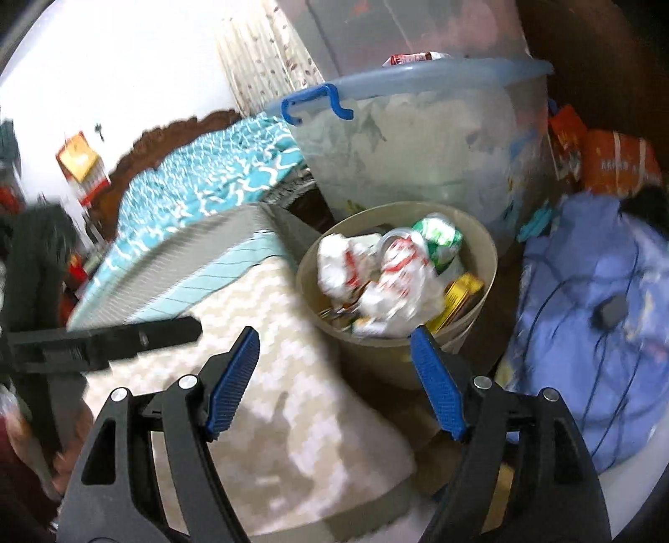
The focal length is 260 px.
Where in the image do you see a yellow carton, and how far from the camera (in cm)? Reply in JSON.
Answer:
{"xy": [462, 292], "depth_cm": 21.4}

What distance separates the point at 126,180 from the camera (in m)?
1.659

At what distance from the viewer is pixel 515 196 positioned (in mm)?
349

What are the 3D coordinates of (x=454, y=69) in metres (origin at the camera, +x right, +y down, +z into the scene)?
(0.110, -0.183, 0.163)

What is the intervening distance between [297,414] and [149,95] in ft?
8.972

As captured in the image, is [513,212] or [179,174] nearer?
[513,212]

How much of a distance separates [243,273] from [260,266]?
0.028m

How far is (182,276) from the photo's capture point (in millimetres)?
385

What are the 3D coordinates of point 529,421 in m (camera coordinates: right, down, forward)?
(0.063, 0.048, 0.054)

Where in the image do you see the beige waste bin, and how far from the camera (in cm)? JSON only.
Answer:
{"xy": [480, 259], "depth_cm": 24.5}

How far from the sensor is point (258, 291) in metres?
0.273

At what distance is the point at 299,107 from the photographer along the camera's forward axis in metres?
0.346

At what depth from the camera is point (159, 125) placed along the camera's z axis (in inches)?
66.81

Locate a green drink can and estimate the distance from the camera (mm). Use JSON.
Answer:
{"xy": [439, 235], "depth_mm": 272}

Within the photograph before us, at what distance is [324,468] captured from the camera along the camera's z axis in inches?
4.77

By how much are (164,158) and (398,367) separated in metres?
2.485

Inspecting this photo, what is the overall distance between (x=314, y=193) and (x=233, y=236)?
0.909ft

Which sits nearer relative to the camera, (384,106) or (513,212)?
(384,106)

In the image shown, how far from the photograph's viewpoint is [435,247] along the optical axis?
256mm

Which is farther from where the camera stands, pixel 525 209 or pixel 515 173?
pixel 525 209
